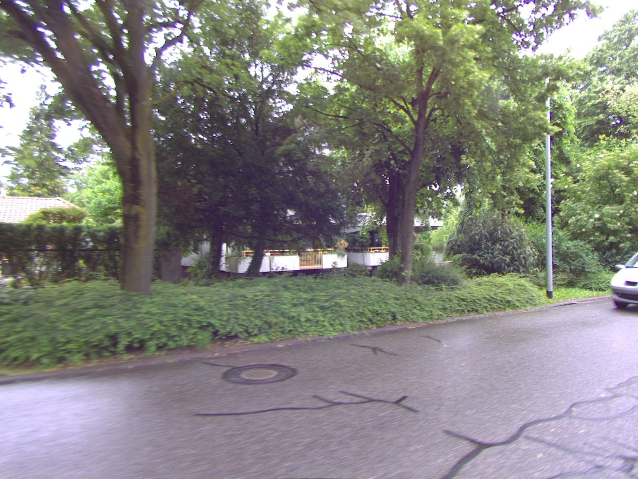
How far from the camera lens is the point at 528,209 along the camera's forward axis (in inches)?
859

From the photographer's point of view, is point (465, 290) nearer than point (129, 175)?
No

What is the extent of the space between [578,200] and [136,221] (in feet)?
58.1

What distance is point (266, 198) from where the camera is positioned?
12394 mm

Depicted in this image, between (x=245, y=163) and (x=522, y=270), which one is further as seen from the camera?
(x=522, y=270)

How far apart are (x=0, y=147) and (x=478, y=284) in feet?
37.9

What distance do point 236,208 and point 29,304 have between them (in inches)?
233

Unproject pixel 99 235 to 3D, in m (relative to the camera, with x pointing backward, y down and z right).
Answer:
(-9.81, -0.09, -5.53)

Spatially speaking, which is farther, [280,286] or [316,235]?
[316,235]

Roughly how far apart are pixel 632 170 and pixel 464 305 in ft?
35.1

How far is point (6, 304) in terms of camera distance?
232 inches

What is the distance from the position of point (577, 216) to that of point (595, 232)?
87 centimetres

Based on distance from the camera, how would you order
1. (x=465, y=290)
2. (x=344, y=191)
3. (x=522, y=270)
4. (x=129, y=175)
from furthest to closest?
(x=344, y=191) → (x=522, y=270) → (x=465, y=290) → (x=129, y=175)

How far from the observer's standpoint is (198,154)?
10386 millimetres

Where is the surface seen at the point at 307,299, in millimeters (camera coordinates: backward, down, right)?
(-8181, 1208, -250)

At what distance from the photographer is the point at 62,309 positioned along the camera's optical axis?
5.94m

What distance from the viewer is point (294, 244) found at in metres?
18.4

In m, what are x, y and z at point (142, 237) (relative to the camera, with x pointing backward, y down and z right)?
(-6.66, -0.03, -3.01)

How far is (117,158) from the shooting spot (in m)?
6.24

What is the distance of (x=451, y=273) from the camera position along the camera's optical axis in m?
10.9

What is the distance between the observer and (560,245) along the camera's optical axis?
15.3 m

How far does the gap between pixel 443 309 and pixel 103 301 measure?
23.2ft

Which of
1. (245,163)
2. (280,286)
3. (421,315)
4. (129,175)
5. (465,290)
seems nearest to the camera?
(129,175)
